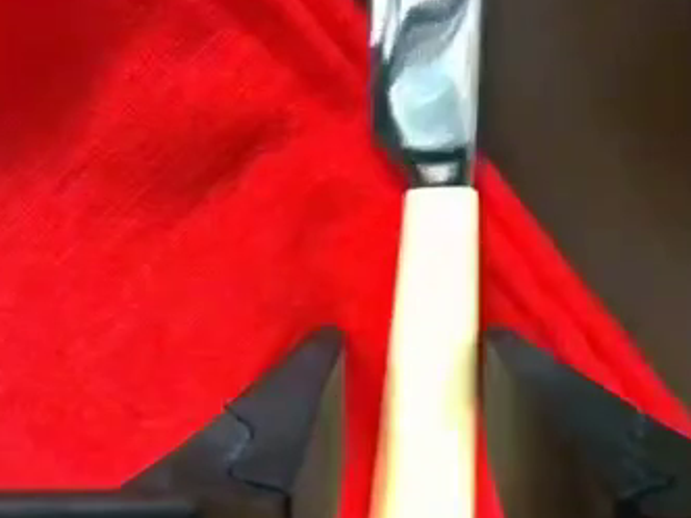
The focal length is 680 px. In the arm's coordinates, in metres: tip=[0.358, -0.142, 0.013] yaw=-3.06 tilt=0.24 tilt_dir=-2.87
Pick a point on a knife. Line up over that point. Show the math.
Knife: at (429, 261)
Spot straight below the gripper: (420, 362)
Error right in the image: about 0.001 m
Error up in the image: about 0.019 m
Image right, in the arm's axes = (cos(yaw), sin(yaw)) = (cos(-3.06), sin(-3.06)) = (-0.997, -0.082)
Image up, in the arm's axes = (-sin(yaw), cos(yaw)) = (0.082, -0.997)
Move = error right * image right + error up * image up = 0.001 * (-0.997, -0.082) + 0.019 * (0.082, -0.997) = (0.001, -0.019) m
Target = tip + move = (0.358, -0.142) + (0.001, -0.019) = (0.359, -0.161) m
Length of the move = sqrt(0.001^2 + (-0.019)^2) = 0.019 m
Lined up before moving (within 0.02 m)? 0.019 < 0.02, so yes
